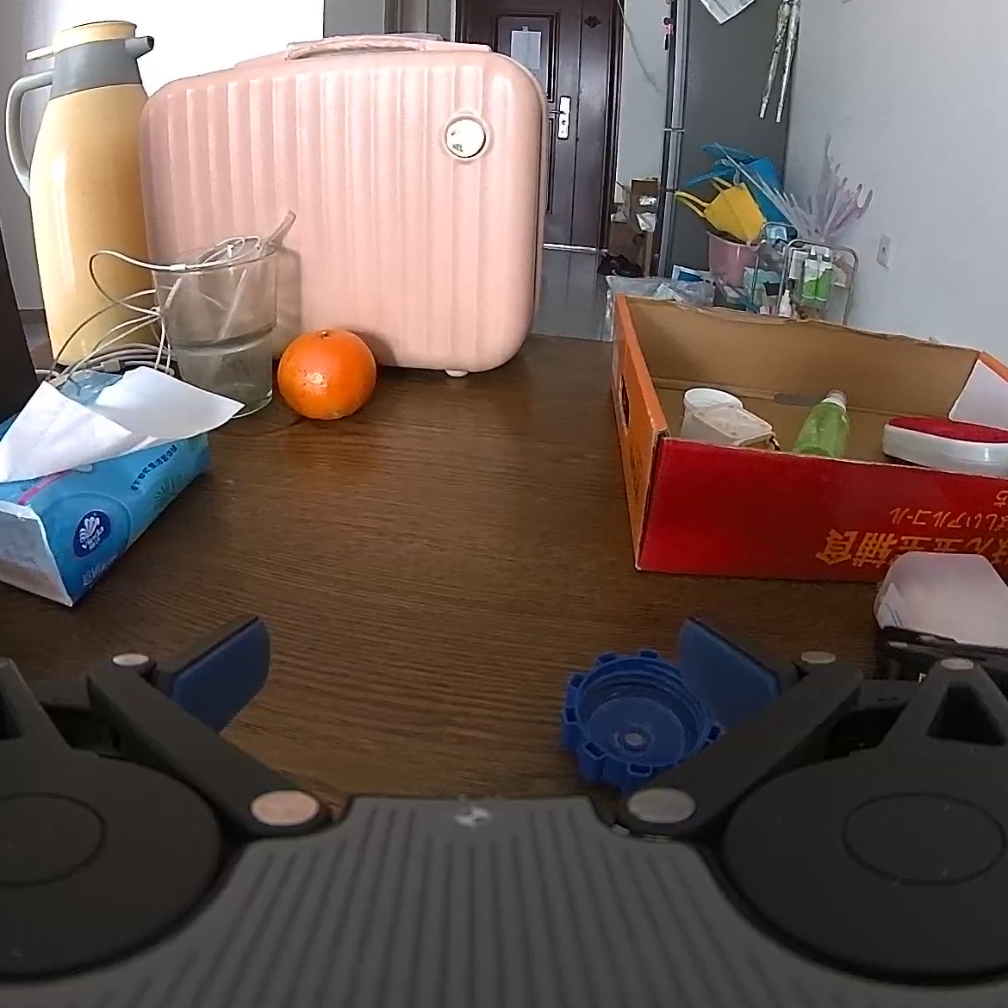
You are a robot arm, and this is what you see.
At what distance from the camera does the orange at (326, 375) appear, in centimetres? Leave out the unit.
39.1
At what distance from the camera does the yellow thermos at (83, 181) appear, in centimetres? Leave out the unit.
42.7
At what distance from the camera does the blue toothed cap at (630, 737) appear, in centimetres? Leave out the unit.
20.6
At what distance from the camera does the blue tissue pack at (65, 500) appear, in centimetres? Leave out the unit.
24.2
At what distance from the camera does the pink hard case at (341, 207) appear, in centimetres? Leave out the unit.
41.0
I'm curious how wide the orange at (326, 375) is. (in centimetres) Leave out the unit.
6.4
